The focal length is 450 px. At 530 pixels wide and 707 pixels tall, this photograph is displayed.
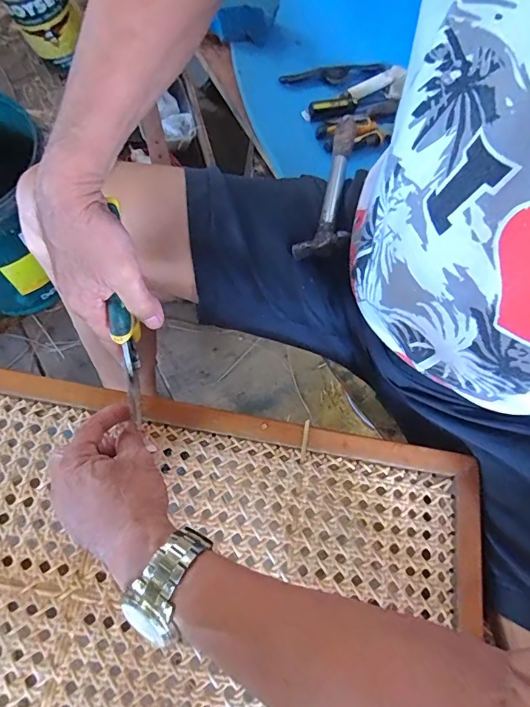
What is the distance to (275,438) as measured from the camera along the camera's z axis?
42.7 cm

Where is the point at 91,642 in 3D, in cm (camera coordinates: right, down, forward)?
(-13.6, 22.6, 35.6)

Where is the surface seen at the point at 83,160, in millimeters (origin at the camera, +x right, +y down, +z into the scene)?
(-129, -137, 324)

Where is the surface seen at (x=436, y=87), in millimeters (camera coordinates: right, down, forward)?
(97, -151, 257)

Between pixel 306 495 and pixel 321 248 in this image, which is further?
pixel 321 248

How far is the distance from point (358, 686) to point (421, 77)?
0.323 m

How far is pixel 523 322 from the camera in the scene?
25.9 centimetres

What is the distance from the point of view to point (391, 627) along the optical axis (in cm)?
23.5

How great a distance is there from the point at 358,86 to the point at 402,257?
1.965 feet

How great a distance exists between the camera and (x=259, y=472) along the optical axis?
0.416 metres

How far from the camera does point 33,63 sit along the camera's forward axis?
50.46 inches

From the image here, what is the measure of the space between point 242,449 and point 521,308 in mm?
261

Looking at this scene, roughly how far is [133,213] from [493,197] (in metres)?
0.344

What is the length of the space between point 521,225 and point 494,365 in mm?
92

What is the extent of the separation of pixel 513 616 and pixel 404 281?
288 mm

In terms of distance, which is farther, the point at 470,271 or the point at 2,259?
the point at 2,259

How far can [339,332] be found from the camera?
1.661 ft

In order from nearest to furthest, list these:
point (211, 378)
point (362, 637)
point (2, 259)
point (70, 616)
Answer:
point (362, 637)
point (70, 616)
point (2, 259)
point (211, 378)

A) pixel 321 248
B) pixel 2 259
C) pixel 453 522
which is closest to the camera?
pixel 453 522

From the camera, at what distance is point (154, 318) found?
38.7 centimetres

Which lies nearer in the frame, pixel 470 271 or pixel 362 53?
pixel 470 271

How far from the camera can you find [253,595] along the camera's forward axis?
10.23 inches

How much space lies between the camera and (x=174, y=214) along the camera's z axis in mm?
476
